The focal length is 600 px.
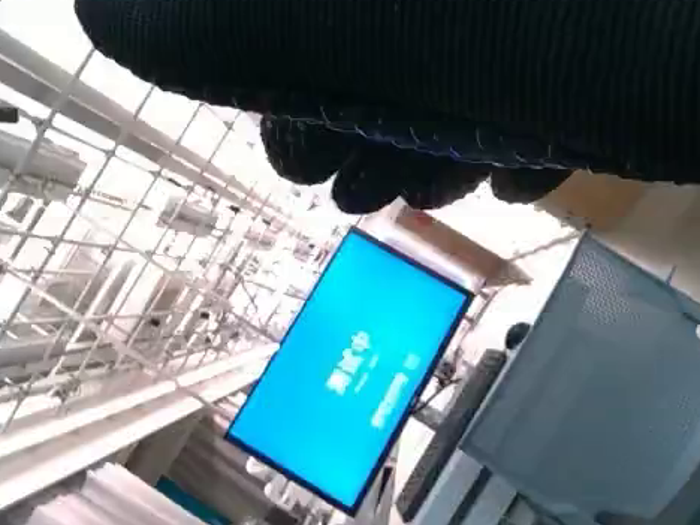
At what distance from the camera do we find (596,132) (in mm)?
59

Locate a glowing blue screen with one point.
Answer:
(353, 371)

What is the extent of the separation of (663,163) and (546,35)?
0.017 metres

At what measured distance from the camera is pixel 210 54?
72 millimetres

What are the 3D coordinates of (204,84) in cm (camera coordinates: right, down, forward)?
(-1.8, -2.2, 7.5)

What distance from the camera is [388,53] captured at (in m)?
0.063

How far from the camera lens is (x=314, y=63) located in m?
0.067

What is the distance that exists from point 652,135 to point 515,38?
0.016m

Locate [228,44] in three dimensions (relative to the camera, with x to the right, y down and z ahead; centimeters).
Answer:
(-1.4, -2.6, 7.0)

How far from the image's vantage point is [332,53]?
65 millimetres

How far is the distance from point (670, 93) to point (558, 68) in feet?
0.034

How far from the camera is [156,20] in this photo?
0.074 meters

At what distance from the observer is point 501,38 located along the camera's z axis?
5.8 cm

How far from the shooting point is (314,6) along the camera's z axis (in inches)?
2.53
